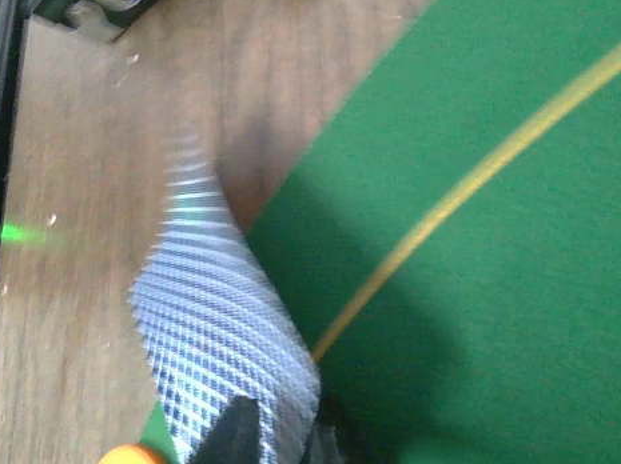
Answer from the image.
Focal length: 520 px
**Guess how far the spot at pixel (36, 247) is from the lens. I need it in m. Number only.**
0.228

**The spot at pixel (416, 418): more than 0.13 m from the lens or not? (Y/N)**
N.

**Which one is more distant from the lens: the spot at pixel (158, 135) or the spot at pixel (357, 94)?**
spot at pixel (158, 135)

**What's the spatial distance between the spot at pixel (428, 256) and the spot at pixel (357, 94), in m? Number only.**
0.041

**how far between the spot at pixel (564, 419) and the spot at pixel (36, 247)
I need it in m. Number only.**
0.223

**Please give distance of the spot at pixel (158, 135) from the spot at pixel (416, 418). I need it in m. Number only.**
0.127

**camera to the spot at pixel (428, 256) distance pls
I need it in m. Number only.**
0.093

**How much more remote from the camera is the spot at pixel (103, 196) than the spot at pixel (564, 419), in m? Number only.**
0.118

